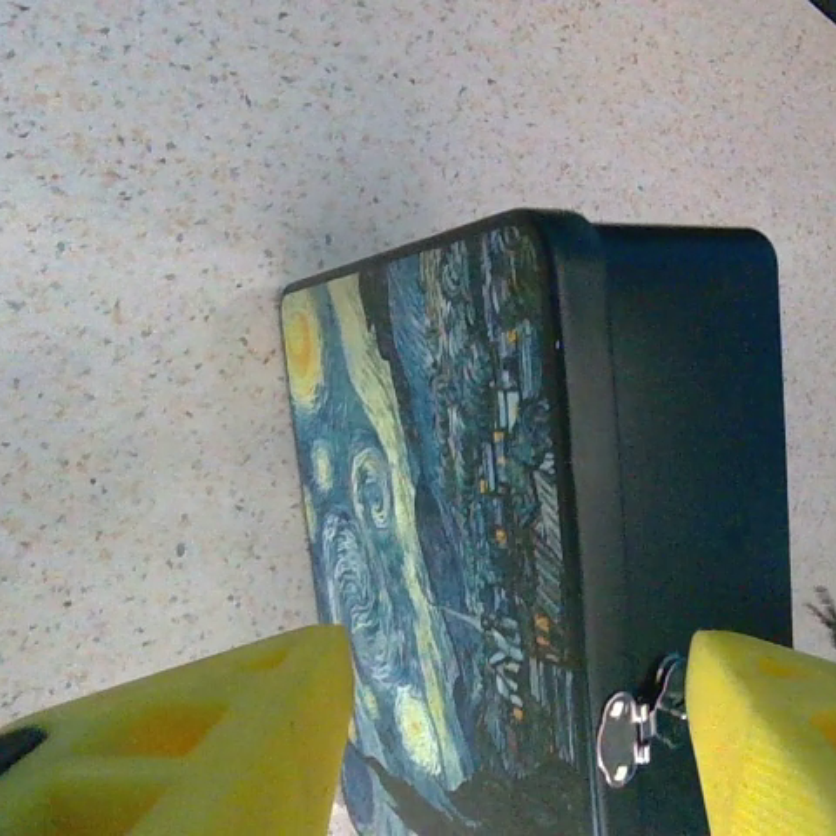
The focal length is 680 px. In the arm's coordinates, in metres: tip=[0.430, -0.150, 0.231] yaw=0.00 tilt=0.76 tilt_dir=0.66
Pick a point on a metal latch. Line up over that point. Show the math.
Metal latch: at (622, 741)
Going straight down, the gripper lands at: (194, 486)
Offset right in the picture: about 0.058 m
Offset up in the picture: about -0.045 m
Picture right, in the arm's axes = (cos(yaw), sin(yaw)) = (cos(0.00), sin(0.00)) = (1.000, 0.000)
Picture up, in the arm's axes = (-sin(yaw), cos(yaw)) = (0.000, 1.000)
Move = offset right * picture right + offset up * picture up = 0.058 * (1.000, 0.000) + (-0.045) * (0.000, 1.000) = (0.058, -0.045) m
Goal = tip + move = (0.430, -0.150) + (0.058, -0.045) = (0.488, -0.195) m
Distance to move = sqrt(0.058^2 + (-0.045)^2) = 0.073 m
Lined up already (within 0.02 m)? 0.073 >= 0.02, so no
